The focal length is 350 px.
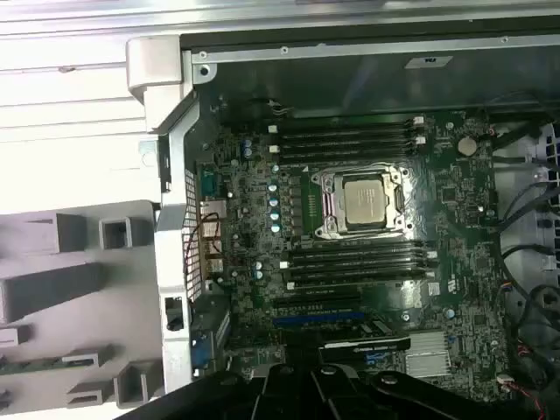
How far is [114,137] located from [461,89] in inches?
13.85

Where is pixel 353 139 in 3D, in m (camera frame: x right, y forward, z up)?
(0.078, 0.360, 0.078)

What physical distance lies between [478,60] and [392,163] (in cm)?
13.2

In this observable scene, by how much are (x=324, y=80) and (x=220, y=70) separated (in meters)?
0.08

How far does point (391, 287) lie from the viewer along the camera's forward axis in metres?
0.36

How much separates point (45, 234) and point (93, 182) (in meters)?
0.07

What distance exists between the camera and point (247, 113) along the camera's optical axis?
33.4 cm

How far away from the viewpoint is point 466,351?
0.36 metres

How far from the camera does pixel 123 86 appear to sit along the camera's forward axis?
37.7 centimetres

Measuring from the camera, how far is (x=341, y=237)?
35.6cm

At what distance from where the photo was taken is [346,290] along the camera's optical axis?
1.167 ft

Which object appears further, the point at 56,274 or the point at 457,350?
the point at 457,350

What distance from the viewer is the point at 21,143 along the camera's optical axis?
374 millimetres

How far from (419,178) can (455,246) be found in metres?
0.08

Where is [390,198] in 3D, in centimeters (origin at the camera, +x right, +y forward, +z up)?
(11.5, 35.5, 1.7)

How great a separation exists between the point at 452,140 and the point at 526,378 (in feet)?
0.84

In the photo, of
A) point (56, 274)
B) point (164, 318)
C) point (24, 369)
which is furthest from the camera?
point (24, 369)

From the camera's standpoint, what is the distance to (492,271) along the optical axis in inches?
14.17

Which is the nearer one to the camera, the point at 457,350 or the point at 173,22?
the point at 457,350

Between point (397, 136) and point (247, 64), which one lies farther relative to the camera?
point (397, 136)

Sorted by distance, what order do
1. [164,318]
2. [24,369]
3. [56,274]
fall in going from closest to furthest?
1. [164,318]
2. [56,274]
3. [24,369]

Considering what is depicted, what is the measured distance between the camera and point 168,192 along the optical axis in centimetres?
22.2

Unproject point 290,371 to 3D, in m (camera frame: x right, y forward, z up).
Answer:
(0.004, 0.115, -0.052)
